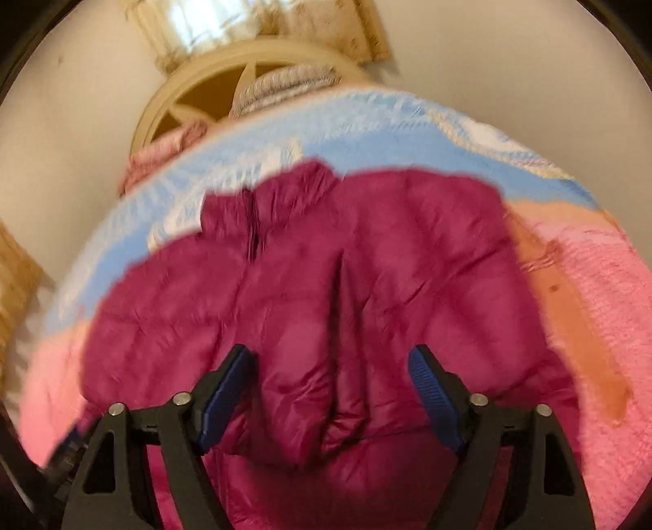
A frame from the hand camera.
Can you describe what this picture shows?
A gripper with two black fingers and blue pads is held over a magenta puffer jacket lying on a bed with colorful covers, with a rounded headboard and a curtained window behind it.
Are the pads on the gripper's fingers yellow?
No, the pads on the gripper's fingers are blue.
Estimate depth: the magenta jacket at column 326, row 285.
About 170 mm from the camera.
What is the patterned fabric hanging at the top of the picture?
It is a curtain over a window.
